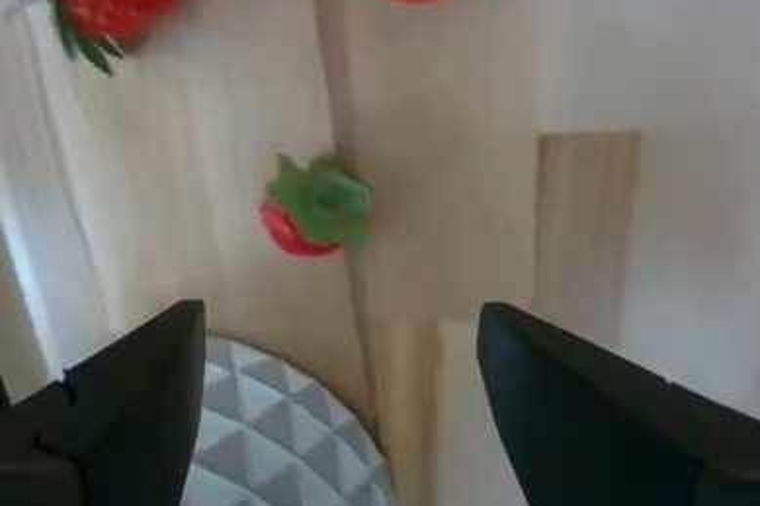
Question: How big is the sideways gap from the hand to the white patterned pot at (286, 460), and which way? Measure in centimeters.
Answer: Left by 1.0cm.

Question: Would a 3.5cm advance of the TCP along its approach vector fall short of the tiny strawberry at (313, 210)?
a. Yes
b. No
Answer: a. Yes

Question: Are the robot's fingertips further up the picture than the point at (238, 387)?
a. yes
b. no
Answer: a. yes

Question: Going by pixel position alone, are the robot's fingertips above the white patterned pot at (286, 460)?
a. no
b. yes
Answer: b. yes

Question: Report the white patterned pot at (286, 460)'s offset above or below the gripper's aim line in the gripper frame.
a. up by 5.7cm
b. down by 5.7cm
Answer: b. down by 5.7cm

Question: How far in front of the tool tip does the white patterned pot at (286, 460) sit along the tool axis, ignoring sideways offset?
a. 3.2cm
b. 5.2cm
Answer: a. 3.2cm

